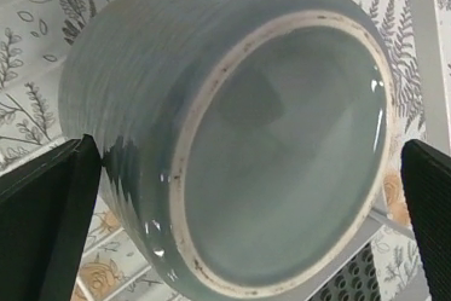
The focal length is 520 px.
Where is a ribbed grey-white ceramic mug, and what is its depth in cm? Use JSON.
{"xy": [224, 86], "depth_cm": 12.8}
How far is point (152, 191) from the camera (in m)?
0.13
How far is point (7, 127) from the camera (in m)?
0.23
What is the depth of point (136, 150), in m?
0.13
